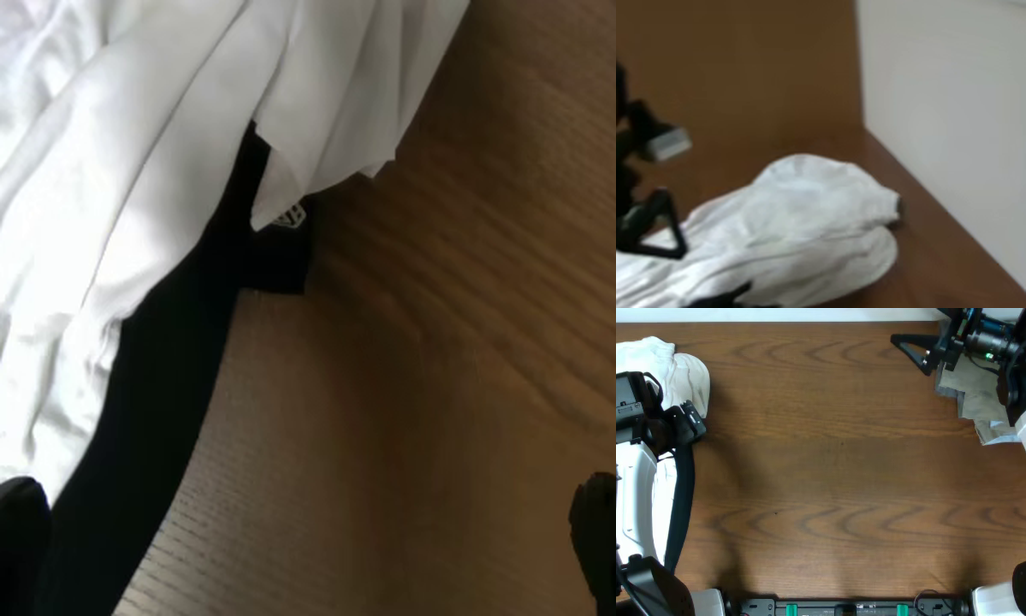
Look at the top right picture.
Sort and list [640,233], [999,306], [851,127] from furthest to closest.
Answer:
[851,127], [999,306], [640,233]

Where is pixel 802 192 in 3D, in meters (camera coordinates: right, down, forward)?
(-0.028, 0.063, 0.866)

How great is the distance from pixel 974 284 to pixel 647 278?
429 millimetres

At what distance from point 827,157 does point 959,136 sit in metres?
0.344

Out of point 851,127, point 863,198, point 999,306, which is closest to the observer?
point 999,306

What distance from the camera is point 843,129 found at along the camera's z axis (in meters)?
1.112

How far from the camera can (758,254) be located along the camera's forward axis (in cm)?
72.2

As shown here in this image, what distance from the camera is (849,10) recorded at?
3.338 ft

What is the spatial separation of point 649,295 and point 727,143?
0.413 meters

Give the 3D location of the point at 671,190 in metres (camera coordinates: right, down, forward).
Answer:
(-0.262, 0.066, 0.964)

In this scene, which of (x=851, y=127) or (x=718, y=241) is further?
(x=851, y=127)

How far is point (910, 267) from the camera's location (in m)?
0.709

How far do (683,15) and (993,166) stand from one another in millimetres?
603

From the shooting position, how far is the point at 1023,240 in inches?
24.46

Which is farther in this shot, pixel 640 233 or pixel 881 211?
pixel 881 211

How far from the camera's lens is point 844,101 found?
1.089 metres

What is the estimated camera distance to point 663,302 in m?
0.691

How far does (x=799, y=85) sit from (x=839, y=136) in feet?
0.435

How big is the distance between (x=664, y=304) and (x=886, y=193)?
36.2cm

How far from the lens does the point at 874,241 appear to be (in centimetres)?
74.0

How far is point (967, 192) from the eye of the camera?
735mm

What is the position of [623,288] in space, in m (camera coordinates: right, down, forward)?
(-0.253, 0.175, 0.706)

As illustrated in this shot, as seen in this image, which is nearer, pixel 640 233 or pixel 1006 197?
pixel 640 233
